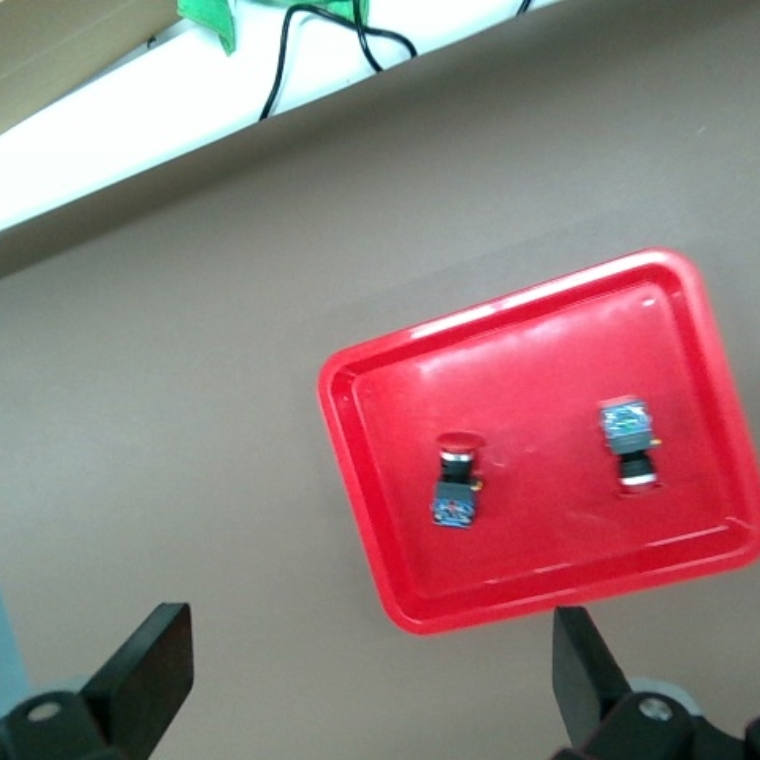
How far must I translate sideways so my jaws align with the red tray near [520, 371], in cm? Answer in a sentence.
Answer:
Relative to the jaws, the side-to-side position of the red tray near [520, 371] is 10.3 cm to the right.
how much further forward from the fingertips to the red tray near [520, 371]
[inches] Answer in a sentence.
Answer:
In the pointing direction, the distance still to close between the jaws and the red tray near [520, 371] is 14.9 in.
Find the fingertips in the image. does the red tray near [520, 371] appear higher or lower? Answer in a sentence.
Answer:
In the image, the red tray near [520, 371] appears higher than the fingertips.
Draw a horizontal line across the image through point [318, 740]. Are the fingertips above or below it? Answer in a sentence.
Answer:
In the image, the fingertips are above point [318, 740].
